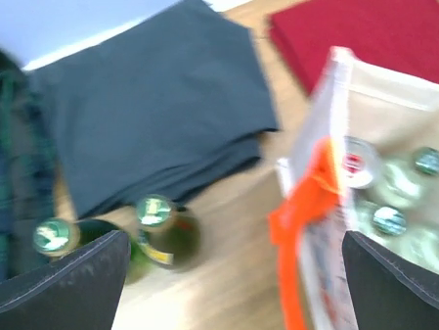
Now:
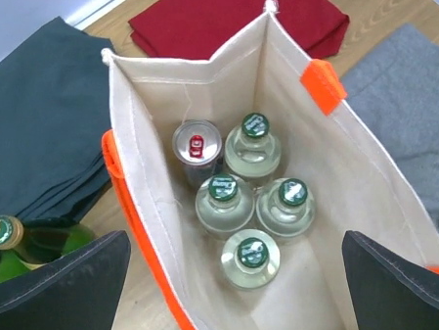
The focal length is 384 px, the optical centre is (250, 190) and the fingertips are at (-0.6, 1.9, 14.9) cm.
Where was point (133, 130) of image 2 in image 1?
[342, 142]
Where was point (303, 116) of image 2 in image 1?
out of view
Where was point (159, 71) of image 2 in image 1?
[384, 87]
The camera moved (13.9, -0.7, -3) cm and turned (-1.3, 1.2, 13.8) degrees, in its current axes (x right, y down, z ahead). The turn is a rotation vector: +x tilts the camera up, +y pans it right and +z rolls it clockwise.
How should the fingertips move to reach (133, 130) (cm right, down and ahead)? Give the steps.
Same point in image 1: (342, 142)
Lens distortion: small
With the camera's turn undone = (342, 142) rotated by (1.3, -1.2, -13.8) degrees = (319, 114)
Parallax in x = 319 - 133 = 186 px
Pixels from centre = 319 - 250 = 69 px
Depth = (focal length * move right - pixels from centre * move ahead) / parallax = (384 * 13.9 - 69 * (-3)) / 186 = (5337.6 - (-207)) / 186 = 5544.6 / 186 = 29.8 cm
Right of the camera = (x - centre x) * depth / focal length = (133 - 250) * 29.8 / 384 = -9.1 cm
Down from the camera = (y - centre y) * depth / focal length = (130 - 190) * 29.8 / 384 = -4.7 cm
Offset = (right, down, depth) - fingertips = (-9.1, -4.7, 29.8) - (-0.6, 1.9, 14.9) = (-8.5, -6.6, 14.9) cm
Would the fingertips close on that exact spot? no
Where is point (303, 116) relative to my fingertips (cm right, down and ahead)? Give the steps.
Same point in image 1: out of view, so can't triangulate
Depth: about 36.5 cm
Right of the camera = (x - centre x) * depth / focal length = (303 - 250) * 36.5 / 384 = 5.0 cm
Down from the camera = (y - centre y) * depth / focal length = (116 - 190) * 36.5 / 384 = -7.0 cm
Offset = (right, down, depth) - fingertips = (5.0, -7.0, 36.5) - (-0.6, 1.9, 14.9) = (5.6, -8.9, 21.6) cm
Would the fingertips close on that exact spot? no
